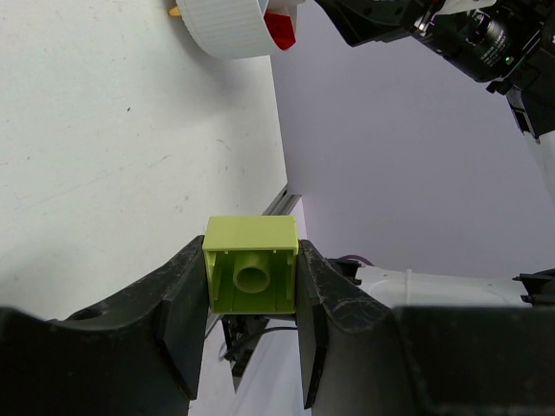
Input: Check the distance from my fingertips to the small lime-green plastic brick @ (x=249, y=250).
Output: 1.9 centimetres
